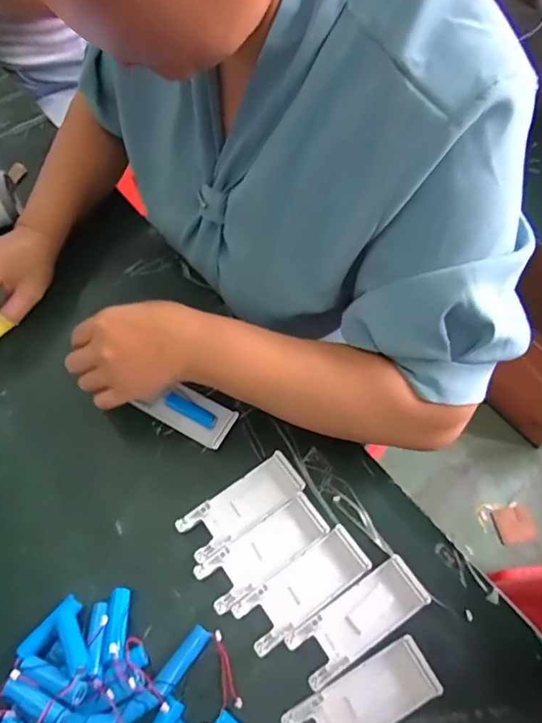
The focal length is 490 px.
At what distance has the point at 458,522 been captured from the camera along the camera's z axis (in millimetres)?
1169

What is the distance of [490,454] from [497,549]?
0.262 m

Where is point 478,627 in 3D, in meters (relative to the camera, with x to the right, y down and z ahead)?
(0.150, 0.194, 0.361)

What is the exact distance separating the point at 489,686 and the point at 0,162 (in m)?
0.803

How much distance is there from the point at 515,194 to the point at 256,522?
0.300 m

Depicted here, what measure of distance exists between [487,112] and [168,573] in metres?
0.381

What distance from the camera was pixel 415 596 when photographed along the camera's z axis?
36.8 cm

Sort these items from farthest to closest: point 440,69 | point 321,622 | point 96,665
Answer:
point 321,622, point 96,665, point 440,69

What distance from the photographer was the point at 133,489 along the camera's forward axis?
1.391 feet

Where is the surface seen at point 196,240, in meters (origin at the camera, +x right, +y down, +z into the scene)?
(-0.074, -0.119, 0.489)

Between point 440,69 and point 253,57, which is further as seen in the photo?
point 253,57

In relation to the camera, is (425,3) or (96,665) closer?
(425,3)

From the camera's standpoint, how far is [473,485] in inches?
48.39

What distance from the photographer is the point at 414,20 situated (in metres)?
0.298

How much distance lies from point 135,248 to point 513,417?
105.4 cm

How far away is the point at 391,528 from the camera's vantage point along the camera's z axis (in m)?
0.400

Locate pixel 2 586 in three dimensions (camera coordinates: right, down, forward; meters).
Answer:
(-0.214, 0.180, 0.385)

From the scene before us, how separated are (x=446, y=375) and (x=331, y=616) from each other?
0.196 m

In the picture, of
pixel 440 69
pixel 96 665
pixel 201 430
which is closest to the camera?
pixel 440 69

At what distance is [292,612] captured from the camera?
0.364 meters

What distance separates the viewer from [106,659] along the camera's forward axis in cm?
33.5

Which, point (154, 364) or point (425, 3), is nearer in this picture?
point (425, 3)

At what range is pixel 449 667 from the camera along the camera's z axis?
1.143ft
